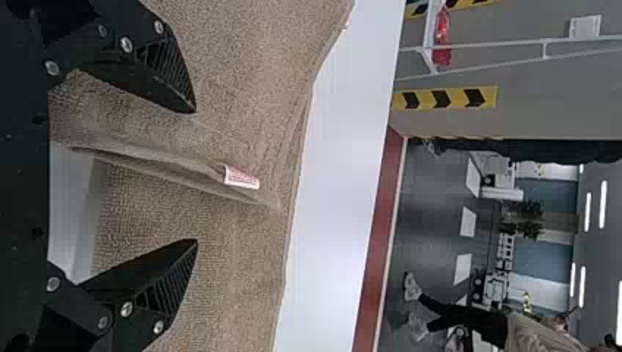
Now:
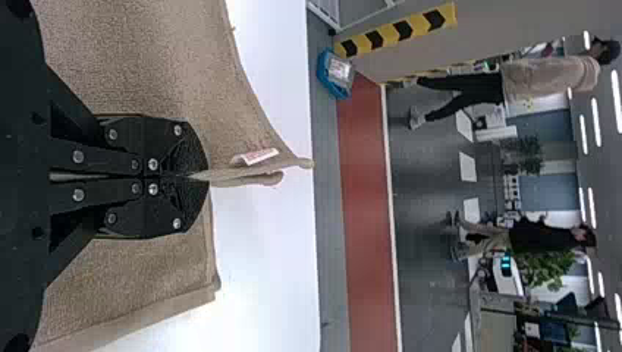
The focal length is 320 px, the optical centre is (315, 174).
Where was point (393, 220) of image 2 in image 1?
[388, 271]
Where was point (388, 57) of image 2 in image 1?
[417, 119]
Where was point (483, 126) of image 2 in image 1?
[491, 184]
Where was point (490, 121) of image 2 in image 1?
[499, 180]
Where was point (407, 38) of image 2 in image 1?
[442, 108]
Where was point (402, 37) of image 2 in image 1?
[438, 105]
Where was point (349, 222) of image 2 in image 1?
hidden
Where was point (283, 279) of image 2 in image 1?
out of view
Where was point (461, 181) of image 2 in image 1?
[459, 235]
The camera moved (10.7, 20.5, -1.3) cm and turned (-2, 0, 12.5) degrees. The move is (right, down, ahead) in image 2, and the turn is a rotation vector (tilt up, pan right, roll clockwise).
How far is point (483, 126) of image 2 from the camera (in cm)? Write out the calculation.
In image 1: (491, 184)
Lens distortion: small
Corrected for the turn = (491, 184) rotated by (2, 0, -12.5) degrees = (488, 135)
Shift in y = 135 - 126 = 9 px, too small to triangulate
Estimated depth ≈ 832.4 cm
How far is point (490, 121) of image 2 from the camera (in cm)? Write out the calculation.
In image 1: (499, 180)
Lens distortion: small
Corrected for the turn = (499, 180) rotated by (2, 0, -12.5) degrees = (495, 129)
Shift in y = 129 - 121 = 8 px, too small to triangulate
Estimated depth ≈ 822.0 cm
